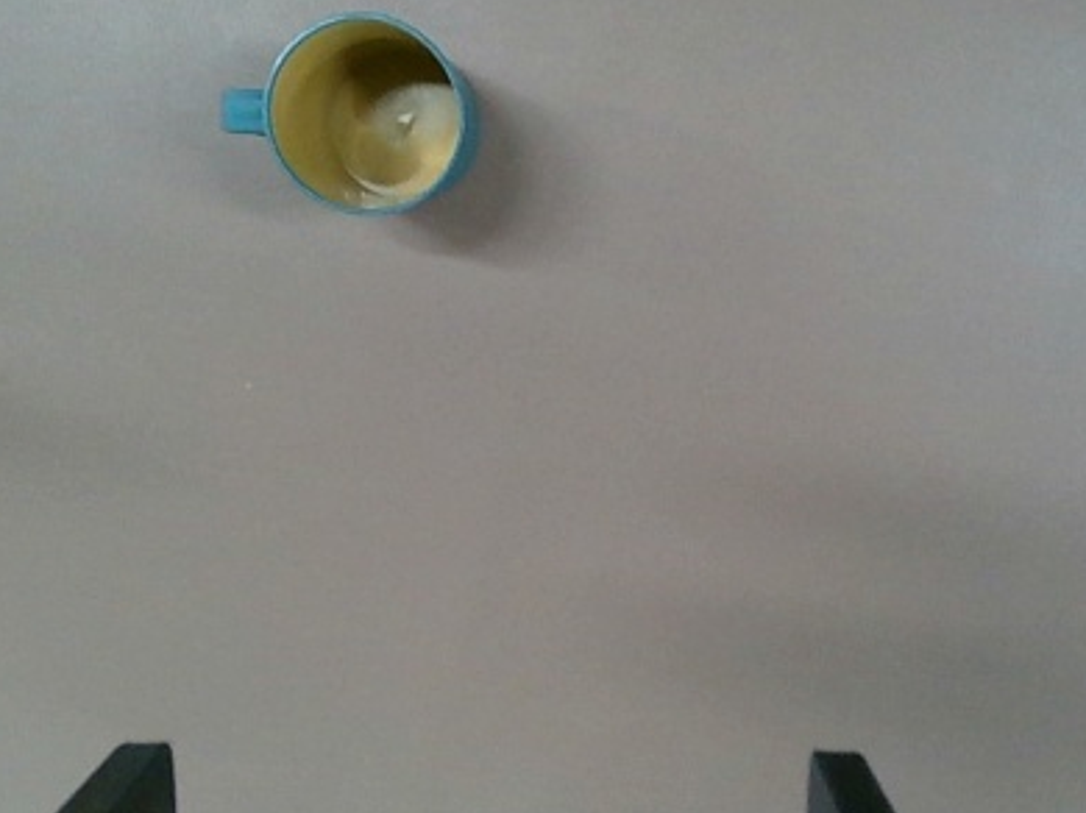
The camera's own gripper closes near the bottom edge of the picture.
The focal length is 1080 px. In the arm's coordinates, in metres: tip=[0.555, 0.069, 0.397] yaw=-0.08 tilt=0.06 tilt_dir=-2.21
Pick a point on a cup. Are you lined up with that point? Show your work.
Cup: at (363, 112)
Spot straight below the gripper: (567, 372)
Offset right in the picture ≈ -0.100 m
Offset up in the picture ≈ 0.131 m
Picture right, in the arm's axes = (cos(yaw), sin(yaw)) = (cos(-0.08), sin(-0.08)) = (0.997, -0.080)
Picture up, in the arm's axes = (-sin(yaw), cos(yaw)) = (0.080, 0.997)
Move = offset right × picture right + offset up × picture up = -0.100 × (0.997, -0.080) + 0.131 × (0.080, 0.997) = (-0.089, 0.139) m
Goal = tip + move = (0.555, 0.069) + (-0.089, 0.139) = (0.466, 0.208) m
Distance to move = √((-0.089)² + 0.139²) = 0.165 m
Lined up (within 0.02 m)? 0.165 ≥ 0.02, so no
